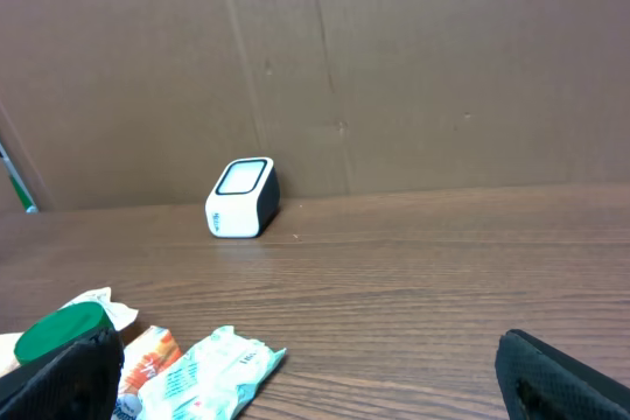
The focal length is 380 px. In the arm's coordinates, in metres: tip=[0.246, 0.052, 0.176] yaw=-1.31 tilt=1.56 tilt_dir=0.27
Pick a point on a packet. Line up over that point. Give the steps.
Packet: at (205, 386)
Where the gripper would land: below the picture
Offset right in the picture ≈ -0.122 m
Offset up in the picture ≈ 0.138 m
Picture right, in the arm's axes = (cos(yaw), sin(yaw)) = (cos(-1.31), sin(-1.31)) = (0.258, -0.966)
Picture up, in the arm's axes = (-sin(yaw), cos(yaw)) = (0.966, 0.258)
Move = offset right × picture right + offset up × picture up = -0.122 × (0.258, -0.966) + 0.138 × (0.966, 0.258) = (0.102, 0.153) m
New position = tip + move = (0.246, 0.052) + (0.102, 0.153) = (0.348, 0.205) m
Length of the move = √(0.102² + 0.153²) = 0.184 m
Already lined up (within 0.02 m)? 0.184 ≥ 0.02, so no
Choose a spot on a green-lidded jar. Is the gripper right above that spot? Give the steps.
Green-lidded jar: at (78, 319)
Where the gripper would land: below the picture
Offset right in the picture ≈ -0.222 m
Offset up in the picture ≈ 0.169 m
Picture right, in the arm's axes = (cos(yaw), sin(yaw)) = (cos(-1.31), sin(-1.31)) = (0.258, -0.966)
Picture up, in the arm's axes = (-sin(yaw), cos(yaw)) = (0.966, 0.258)
Move = offset right × picture right + offset up × picture up = -0.222 × (0.258, -0.966) + 0.169 × (0.966, 0.258) = (0.106, 0.258) m
New position = tip + move = (0.246, 0.052) + (0.106, 0.258) = (0.352, 0.310) m
Length of the move = √(0.106² + 0.258²) = 0.279 m
Lined up (within 0.02 m)? 0.279 ≥ 0.02, so no
